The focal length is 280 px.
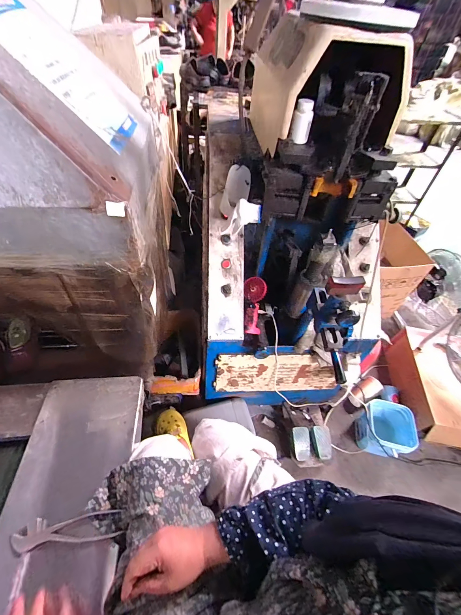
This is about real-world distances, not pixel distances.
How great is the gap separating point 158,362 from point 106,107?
3.060ft

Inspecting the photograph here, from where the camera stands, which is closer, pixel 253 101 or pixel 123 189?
pixel 123 189

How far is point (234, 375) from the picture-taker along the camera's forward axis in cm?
116.3

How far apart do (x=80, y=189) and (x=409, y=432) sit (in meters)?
1.649

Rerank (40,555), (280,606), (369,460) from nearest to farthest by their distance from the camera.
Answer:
(280,606) < (40,555) < (369,460)

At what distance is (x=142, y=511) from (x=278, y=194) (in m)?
0.781

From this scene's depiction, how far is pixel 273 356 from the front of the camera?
1086 mm

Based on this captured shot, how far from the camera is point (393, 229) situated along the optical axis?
56.80 inches

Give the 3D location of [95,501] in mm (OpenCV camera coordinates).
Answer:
(-260, 375, 540)

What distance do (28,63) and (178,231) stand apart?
1.585 metres

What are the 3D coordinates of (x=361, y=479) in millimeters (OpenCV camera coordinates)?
(626, 821, 1335)

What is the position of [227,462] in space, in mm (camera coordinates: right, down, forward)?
(-5, 332, 598)

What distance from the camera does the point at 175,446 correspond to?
2.049 ft

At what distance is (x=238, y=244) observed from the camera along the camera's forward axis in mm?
1009

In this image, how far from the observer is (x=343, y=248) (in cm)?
97.3

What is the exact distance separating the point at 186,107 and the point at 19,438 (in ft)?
5.694

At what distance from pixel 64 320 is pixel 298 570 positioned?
0.763m

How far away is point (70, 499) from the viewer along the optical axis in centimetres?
55.0

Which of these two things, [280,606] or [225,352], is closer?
[280,606]

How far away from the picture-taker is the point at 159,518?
488 mm

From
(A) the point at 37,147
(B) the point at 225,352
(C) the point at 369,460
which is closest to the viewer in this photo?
(A) the point at 37,147

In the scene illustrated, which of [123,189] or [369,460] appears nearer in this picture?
[123,189]

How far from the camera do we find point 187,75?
1.500m
